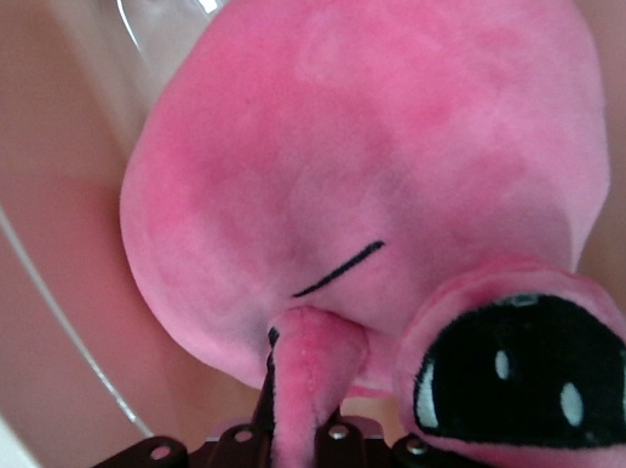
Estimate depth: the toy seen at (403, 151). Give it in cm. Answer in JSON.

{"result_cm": 12.5}

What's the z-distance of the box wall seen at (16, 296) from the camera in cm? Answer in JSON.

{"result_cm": 13.7}

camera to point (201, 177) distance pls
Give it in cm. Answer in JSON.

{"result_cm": 14.5}

